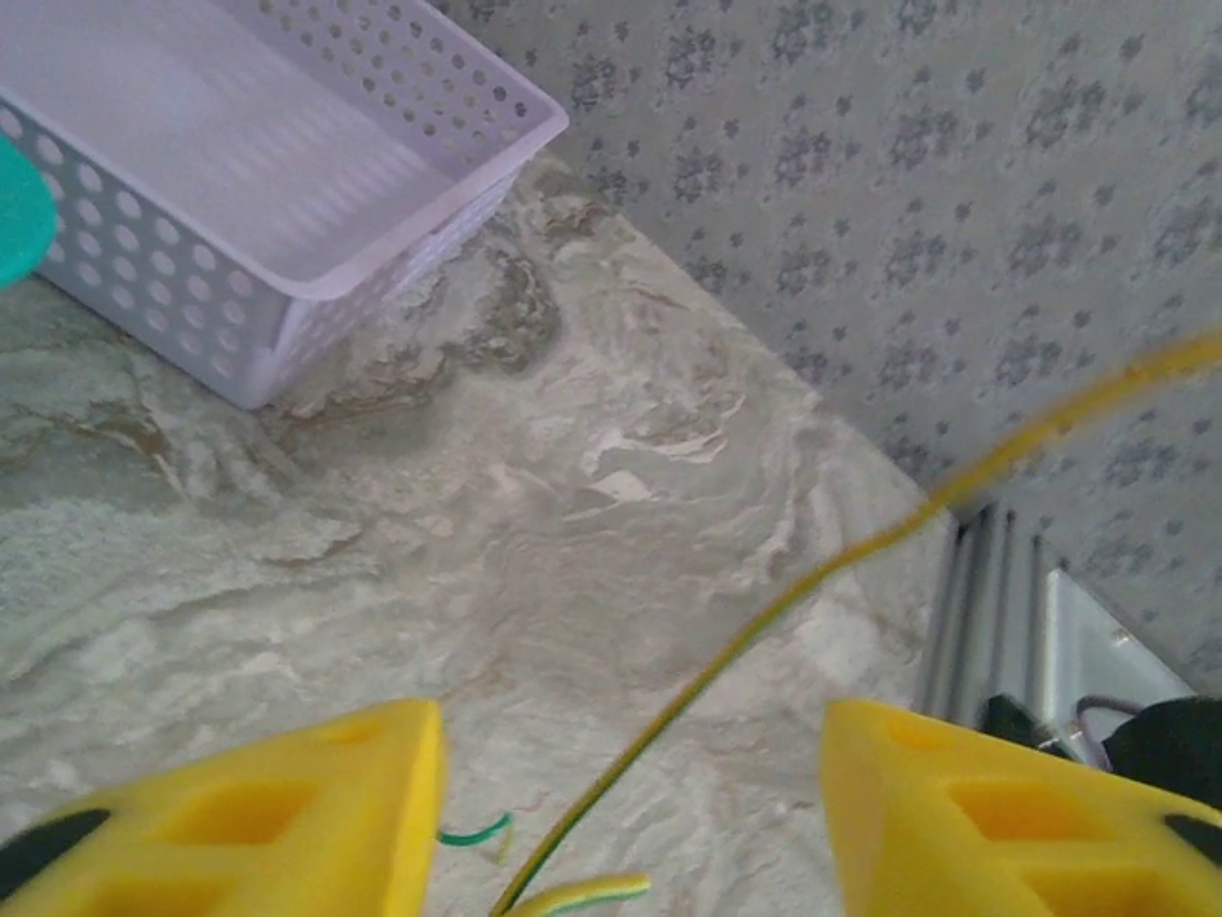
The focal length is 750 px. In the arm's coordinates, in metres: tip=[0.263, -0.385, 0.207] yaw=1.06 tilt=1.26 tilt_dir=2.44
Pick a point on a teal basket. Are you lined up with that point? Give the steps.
Teal basket: pixel (31, 239)
Spot straight below the gripper: below the picture
Offset right in the picture ≈ -0.128 m
Offset up in the picture ≈ 0.126 m
Picture right, in the arm's axes = (cos(yaw), sin(yaw)) = (cos(1.06), sin(1.06)) = (0.489, 0.872)
Picture up, in the arm's axes = (-sin(yaw), cos(yaw)) = (-0.872, 0.489)
Move = offset right × picture right + offset up × picture up = -0.128 × (0.489, 0.872) + 0.126 × (-0.872, 0.489) = (-0.172, -0.050) m
New position = tip + move = (0.263, -0.385) + (-0.172, -0.050) = (0.091, -0.435) m
Length of the move = √((-0.172)² + (-0.050)²) = 0.179 m
Lined up (within 0.02 m)? 0.179 ≥ 0.02, so no
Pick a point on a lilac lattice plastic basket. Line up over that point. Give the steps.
Lilac lattice plastic basket: pixel (260, 163)
Spot straight below the gripper: below the picture
Offset right in the picture ≈ -0.129 m
Offset up in the picture ≈ 0.345 m
Picture right, in the arm's axes = (cos(yaw), sin(yaw)) = (cos(1.06), sin(1.06)) = (0.489, 0.872)
Picture up, in the arm's axes = (-sin(yaw), cos(yaw)) = (-0.872, 0.489)
Move = offset right × picture right + offset up × picture up = -0.129 × (0.489, 0.872) + 0.345 × (-0.872, 0.489) = (-0.364, 0.056) m
New position = tip + move = (0.263, -0.385) + (-0.364, 0.056) = (-0.101, -0.329) m
Length of the move = √((-0.364)² + 0.056²) = 0.368 m
Lined up before the move (within 0.02 m)? 0.368 ≥ 0.02, so no
